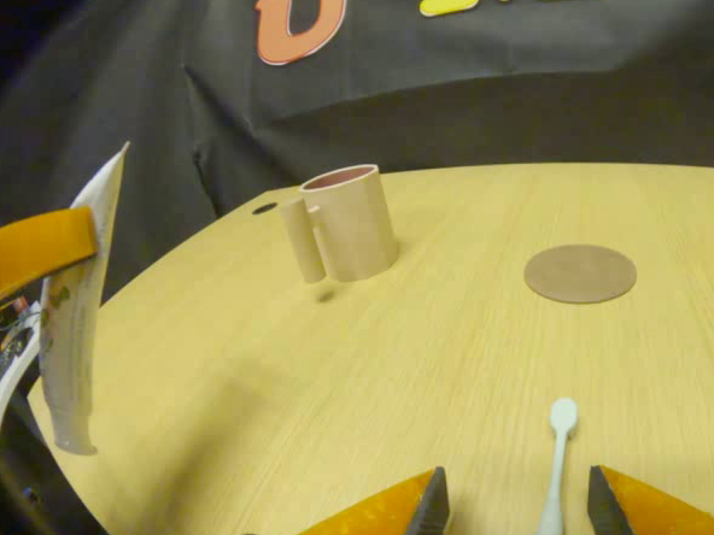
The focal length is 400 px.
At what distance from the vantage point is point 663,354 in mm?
177

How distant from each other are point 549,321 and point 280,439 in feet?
0.688

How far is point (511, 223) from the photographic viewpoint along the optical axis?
41.0cm

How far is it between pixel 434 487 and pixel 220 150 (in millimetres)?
1150

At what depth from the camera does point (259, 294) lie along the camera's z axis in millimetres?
432

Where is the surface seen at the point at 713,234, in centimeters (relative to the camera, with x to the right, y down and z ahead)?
(35.4, -5.1, 27.1)

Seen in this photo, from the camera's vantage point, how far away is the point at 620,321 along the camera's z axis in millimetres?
219

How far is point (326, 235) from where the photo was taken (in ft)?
1.180

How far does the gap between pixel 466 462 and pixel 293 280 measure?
310mm

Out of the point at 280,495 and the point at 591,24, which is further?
the point at 591,24

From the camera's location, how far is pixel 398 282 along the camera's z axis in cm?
36.0

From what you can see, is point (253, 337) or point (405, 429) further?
point (253, 337)

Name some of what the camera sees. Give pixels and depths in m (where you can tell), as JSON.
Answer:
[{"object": "coaster", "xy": [581, 274], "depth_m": 0.282}, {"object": "cup", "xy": [350, 222], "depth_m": 0.353}, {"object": "toothpaste", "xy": [76, 315]}]

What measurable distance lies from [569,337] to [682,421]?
0.332ft

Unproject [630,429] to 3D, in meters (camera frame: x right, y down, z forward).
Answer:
(0.133, 0.097, 0.145)

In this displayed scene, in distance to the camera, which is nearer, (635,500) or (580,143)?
(635,500)

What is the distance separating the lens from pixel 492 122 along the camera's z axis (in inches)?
24.89

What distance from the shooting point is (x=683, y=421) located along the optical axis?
13.2cm
